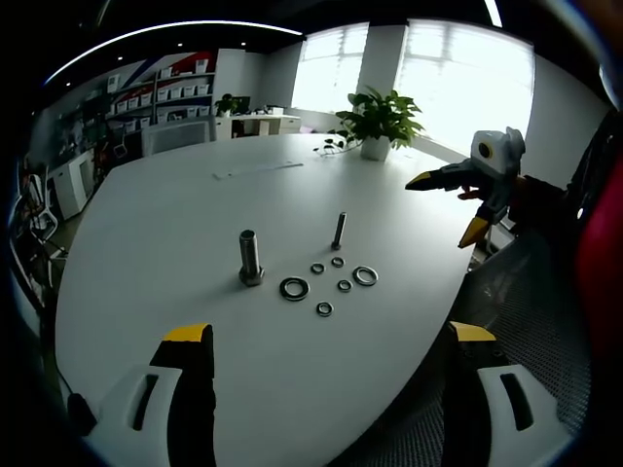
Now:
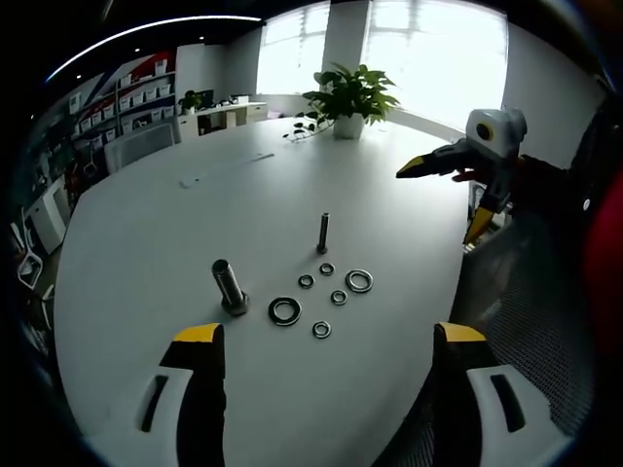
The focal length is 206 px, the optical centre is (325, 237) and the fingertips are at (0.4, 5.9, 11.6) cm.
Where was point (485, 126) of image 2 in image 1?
[485, 145]
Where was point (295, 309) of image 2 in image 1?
[304, 288]
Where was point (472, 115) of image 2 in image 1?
[476, 135]
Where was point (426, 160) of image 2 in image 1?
[433, 175]
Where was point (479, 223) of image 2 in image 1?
[474, 229]
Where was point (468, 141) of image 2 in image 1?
[472, 160]
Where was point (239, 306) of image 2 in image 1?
[255, 278]
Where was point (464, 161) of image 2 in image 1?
[469, 179]
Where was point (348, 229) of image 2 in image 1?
[363, 233]
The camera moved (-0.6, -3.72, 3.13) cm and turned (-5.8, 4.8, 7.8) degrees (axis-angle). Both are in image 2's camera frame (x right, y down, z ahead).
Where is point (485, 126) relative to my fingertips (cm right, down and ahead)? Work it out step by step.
In image 1: (485, 145)
Lens distortion: too large to triangulate
Depth by eye: about 14.3 cm
Right of the camera: about 16.7 cm
Down from the camera: about -11.6 cm
Offset = (right, down, depth) - fingertips = (16.7, -11.6, 14.3) - (0.4, 5.9, 11.6) = (16.3, -17.5, 2.7) cm
Between the fingers? no
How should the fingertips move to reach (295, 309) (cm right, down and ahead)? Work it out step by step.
In image 1: (304, 288)
Lens distortion: small
With the camera's turn undone = (304, 288) rotated by (5.8, -4.8, -7.8) degrees = (293, 270)
Shift in y = 270 - 309 = -39 px
Pixels from centre = 270 - 237 = 33 px
Depth = (focal length * move down - pixels from centre * move ahead) / shift = (206 * (-3.72) - 33 * 3.13) / (-39) = (-766.32 - 103.29) / (-39) = -869.61 / (-39) = 22.3 cm
Right of the camera: about -3.4 cm
Down from the camera: about 8.1 cm
Offset = (right, down, depth) - fingertips = (-3.4, 8.1, 22.3) - (0.4, 5.9, 11.6) = (-3.8, 2.2, 10.7) cm
Between the fingers? no
